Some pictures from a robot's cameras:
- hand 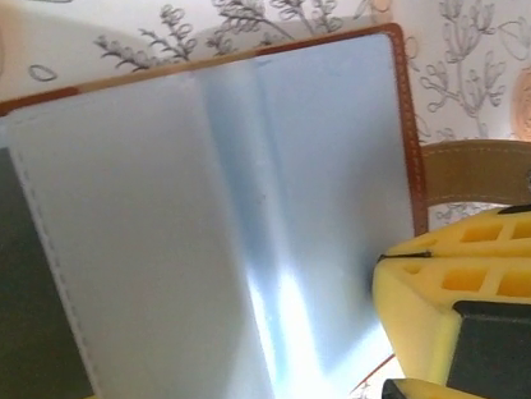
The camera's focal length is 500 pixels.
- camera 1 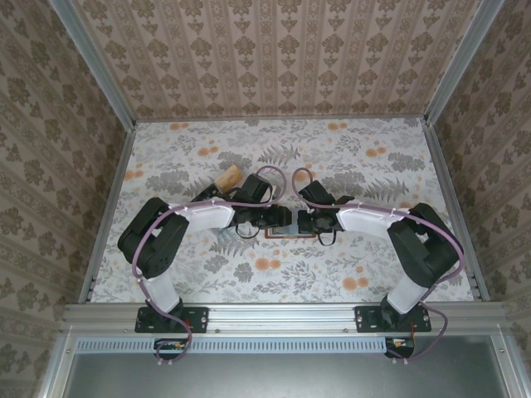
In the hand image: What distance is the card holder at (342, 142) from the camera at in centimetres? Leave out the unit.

13.4

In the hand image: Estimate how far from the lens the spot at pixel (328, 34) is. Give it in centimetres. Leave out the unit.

14.0

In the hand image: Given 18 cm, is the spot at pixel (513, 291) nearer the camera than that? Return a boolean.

True

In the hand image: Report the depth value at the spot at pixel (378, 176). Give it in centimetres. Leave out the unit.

14.6

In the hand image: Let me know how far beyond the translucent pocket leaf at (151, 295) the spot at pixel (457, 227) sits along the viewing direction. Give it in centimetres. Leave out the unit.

7.0

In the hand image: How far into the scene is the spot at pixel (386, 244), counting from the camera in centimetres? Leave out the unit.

15.0

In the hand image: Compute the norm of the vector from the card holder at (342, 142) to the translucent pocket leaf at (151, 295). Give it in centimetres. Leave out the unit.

7.9

